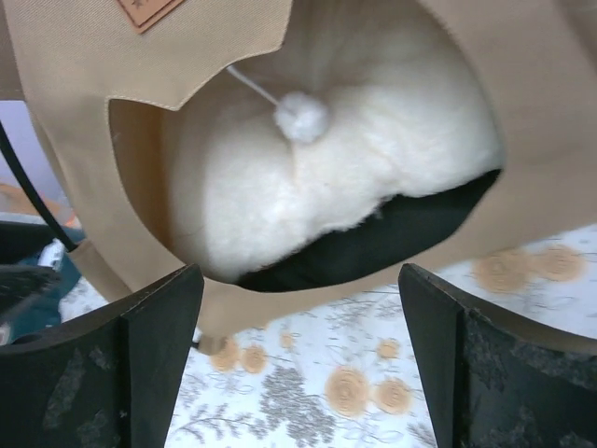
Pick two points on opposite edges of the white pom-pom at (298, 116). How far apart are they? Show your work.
Actual span ≈ 4.7 cm
Opposite edges: (277, 107), (325, 129)
Span in pixels = sqrt((325 - 277)^2 + (129 - 107)^2) = 53 px
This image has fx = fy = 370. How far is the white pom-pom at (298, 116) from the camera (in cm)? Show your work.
Distance from the camera = focal length * actual span / span in pixels = 370 * 4.7 / 53 = 32.8 cm
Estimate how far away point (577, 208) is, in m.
0.28
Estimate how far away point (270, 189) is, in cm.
32.2
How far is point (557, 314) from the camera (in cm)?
27.6
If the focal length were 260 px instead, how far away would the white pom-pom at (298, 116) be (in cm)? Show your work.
Distance from the camera = focal length * actual span / span in pixels = 260 * 4.7 / 53 = 23.1 cm
